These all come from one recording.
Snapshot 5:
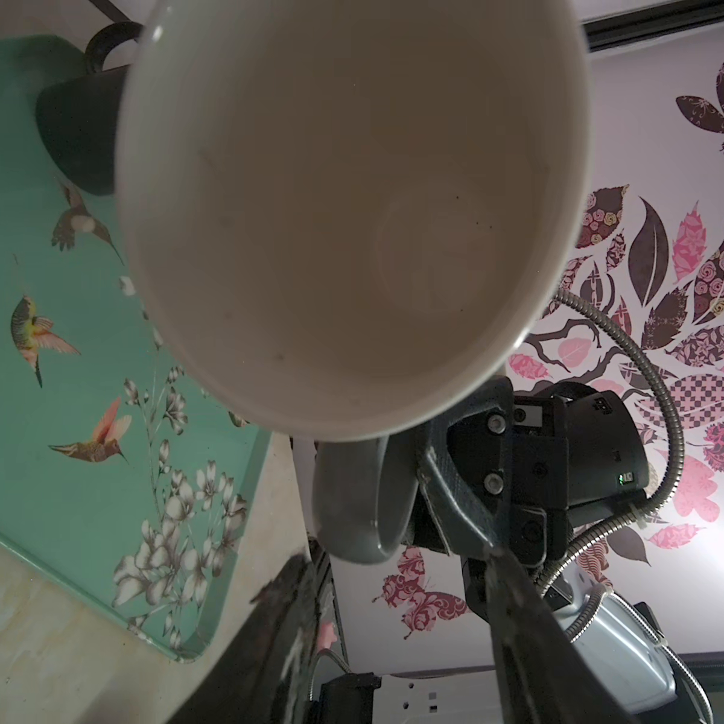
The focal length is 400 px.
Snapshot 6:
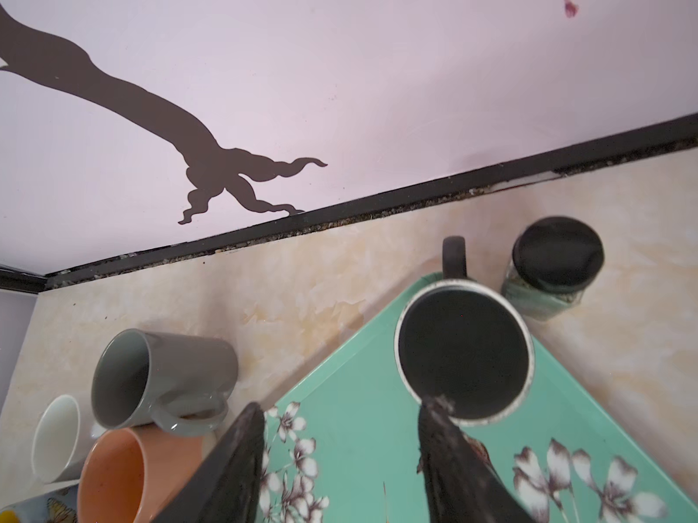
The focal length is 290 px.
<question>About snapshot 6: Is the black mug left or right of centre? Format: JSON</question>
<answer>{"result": "right"}</answer>
